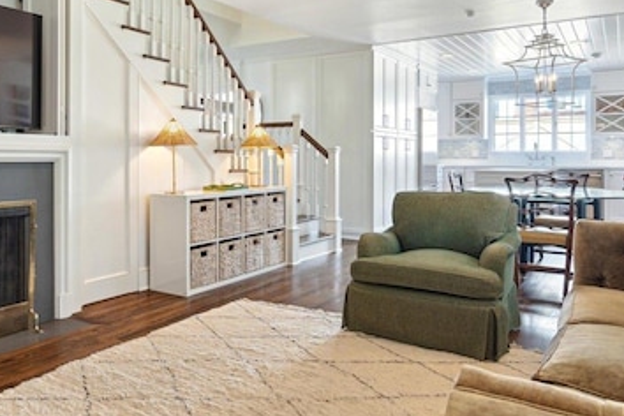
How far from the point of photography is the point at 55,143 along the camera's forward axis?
3.33m

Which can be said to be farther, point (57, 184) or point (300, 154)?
point (300, 154)

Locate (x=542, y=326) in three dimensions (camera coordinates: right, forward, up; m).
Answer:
(1.41, 3.74, -0.73)

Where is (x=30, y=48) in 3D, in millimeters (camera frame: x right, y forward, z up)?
(-1826, 3260, 1034)

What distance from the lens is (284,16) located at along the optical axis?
544cm

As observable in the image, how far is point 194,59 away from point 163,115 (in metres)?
0.65

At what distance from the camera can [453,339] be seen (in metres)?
3.14

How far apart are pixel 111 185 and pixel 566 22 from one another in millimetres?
5022

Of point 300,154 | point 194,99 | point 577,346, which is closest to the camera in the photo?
point 577,346

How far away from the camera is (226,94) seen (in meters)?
5.09

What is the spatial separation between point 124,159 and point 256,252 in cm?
156

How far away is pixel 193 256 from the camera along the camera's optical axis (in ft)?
14.0

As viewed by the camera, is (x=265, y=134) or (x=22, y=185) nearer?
(x=22, y=185)

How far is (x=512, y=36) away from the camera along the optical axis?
6829 millimetres

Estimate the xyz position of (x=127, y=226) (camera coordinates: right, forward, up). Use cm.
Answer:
(-146, 417, -14)

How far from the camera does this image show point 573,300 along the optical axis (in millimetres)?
2531

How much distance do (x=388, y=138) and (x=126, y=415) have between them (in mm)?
5948

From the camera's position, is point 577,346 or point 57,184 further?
point 57,184

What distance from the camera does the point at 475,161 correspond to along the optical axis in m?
10.7

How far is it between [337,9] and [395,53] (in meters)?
2.47

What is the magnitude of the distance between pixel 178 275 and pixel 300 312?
103cm

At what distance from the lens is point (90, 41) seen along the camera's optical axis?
3.71 metres

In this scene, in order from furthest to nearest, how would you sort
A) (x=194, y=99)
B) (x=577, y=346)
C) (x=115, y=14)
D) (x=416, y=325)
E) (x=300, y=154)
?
(x=300, y=154) → (x=194, y=99) → (x=115, y=14) → (x=416, y=325) → (x=577, y=346)
